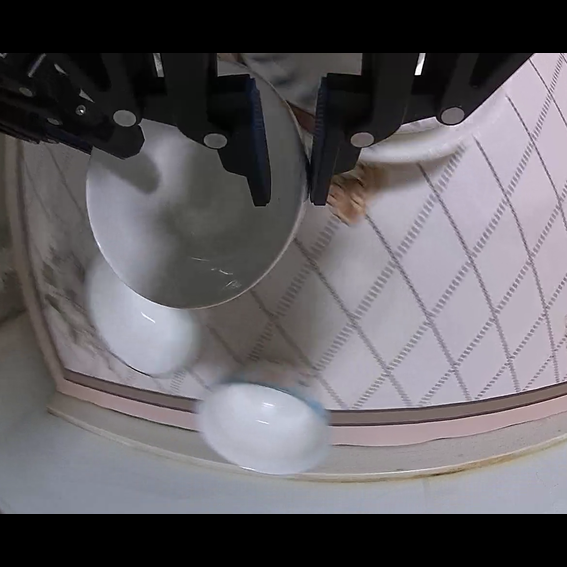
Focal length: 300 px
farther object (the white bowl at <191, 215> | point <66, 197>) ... point <66, 197>
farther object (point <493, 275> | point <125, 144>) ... point <493, 275>
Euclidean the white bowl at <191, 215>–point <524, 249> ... 28.2 centimetres
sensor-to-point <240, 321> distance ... 28.3 centimetres
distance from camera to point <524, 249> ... 21.0 centimetres
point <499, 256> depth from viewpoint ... 21.8 centimetres
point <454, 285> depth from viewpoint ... 23.5 centimetres
